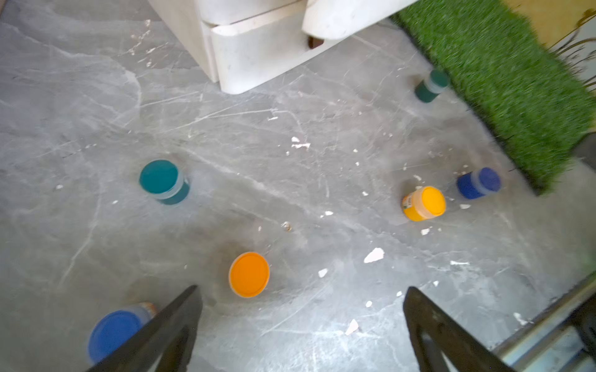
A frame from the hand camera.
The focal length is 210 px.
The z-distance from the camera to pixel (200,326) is 18.2 centimetres.
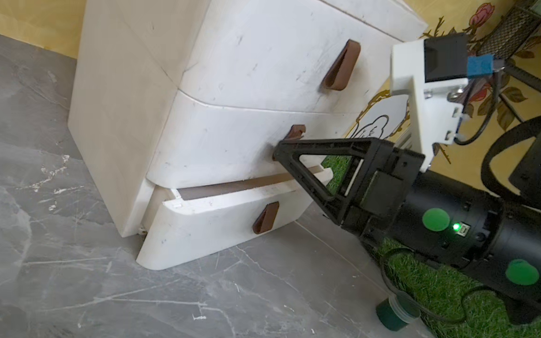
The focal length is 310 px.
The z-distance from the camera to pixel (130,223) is 26.6 centimetres.
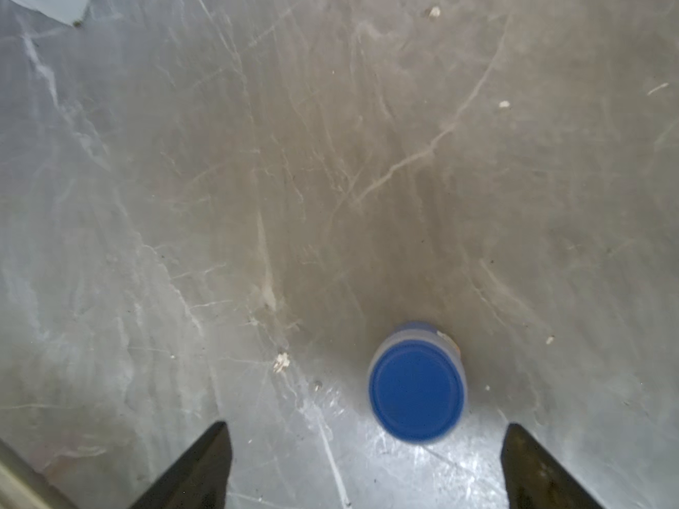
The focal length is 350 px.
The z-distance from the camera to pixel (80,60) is 21.2 centimetres.
